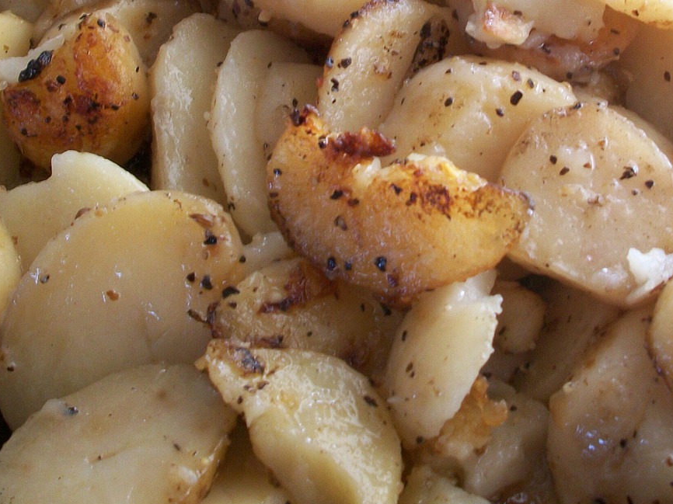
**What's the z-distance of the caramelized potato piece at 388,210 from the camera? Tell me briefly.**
0.255 metres or so.

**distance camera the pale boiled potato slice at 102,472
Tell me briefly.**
Maybe 0.255 metres.

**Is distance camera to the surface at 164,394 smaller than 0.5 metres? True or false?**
True.

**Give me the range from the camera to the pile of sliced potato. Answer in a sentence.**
It's 0.273 metres away.

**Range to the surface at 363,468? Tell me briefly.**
Around 0.248 metres.

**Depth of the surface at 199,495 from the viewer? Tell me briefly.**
Around 0.254 metres.

